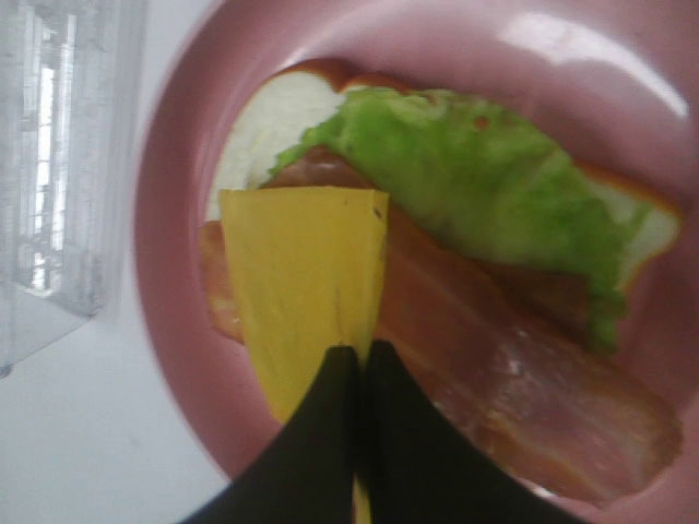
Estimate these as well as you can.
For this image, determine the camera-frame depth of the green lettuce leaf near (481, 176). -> 140 mm
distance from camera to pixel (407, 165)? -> 149 mm
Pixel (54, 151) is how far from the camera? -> 250 mm
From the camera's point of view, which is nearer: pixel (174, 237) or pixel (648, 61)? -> pixel (648, 61)
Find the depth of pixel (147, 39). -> 214 mm
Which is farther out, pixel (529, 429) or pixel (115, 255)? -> pixel (115, 255)
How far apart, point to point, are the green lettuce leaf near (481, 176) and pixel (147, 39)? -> 148 mm
